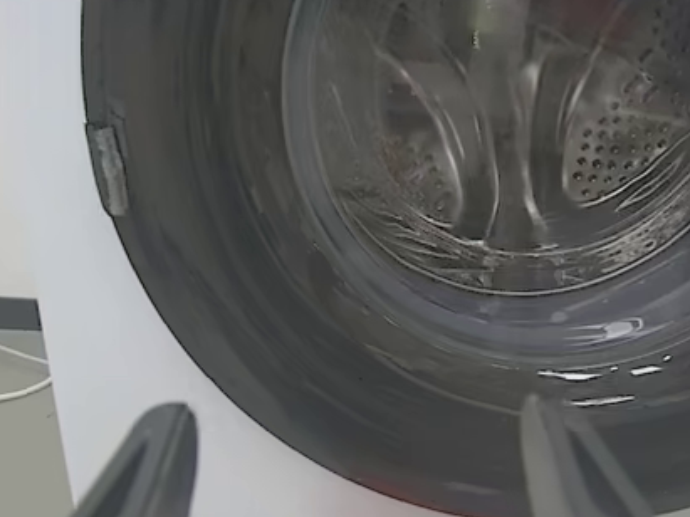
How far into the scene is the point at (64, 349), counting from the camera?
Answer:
21.0 in.
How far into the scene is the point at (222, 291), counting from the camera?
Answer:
18.5 in.
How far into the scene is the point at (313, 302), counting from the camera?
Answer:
19.0 in.
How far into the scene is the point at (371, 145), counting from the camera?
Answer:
19.9 in.
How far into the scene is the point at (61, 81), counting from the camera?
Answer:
18.1 in.
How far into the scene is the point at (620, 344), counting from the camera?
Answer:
20.0 in.
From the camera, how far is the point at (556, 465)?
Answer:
3.3 in.
